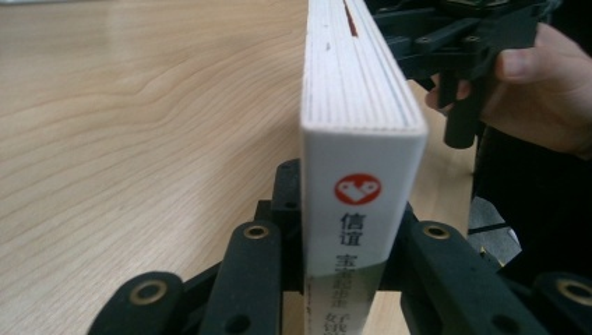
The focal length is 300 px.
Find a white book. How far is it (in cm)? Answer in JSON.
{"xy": [362, 123], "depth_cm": 4.7}
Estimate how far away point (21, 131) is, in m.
0.14
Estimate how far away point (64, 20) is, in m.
0.20
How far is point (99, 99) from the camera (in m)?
0.17
